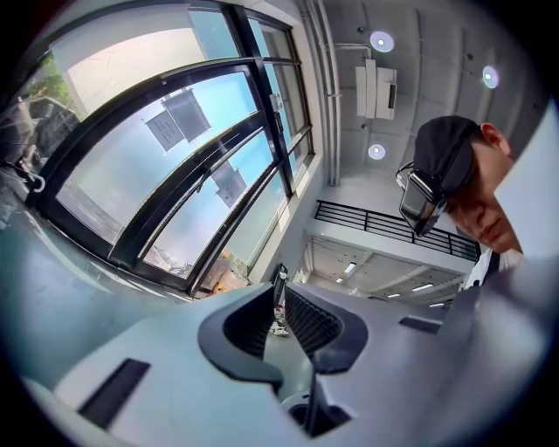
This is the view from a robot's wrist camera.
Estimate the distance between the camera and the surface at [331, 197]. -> 4.28 meters.
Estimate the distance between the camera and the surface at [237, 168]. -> 1.58 meters.
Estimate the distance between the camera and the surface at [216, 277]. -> 1.70 meters.
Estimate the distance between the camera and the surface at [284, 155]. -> 2.23 meters.
